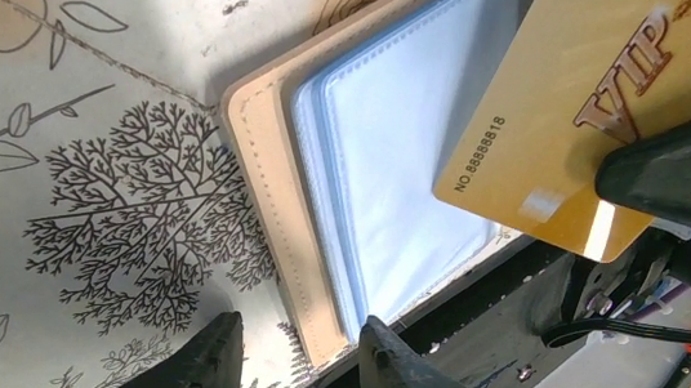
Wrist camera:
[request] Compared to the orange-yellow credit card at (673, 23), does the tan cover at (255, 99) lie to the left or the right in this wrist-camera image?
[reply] Left.
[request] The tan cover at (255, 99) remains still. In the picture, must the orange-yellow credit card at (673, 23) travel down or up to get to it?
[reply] Down.
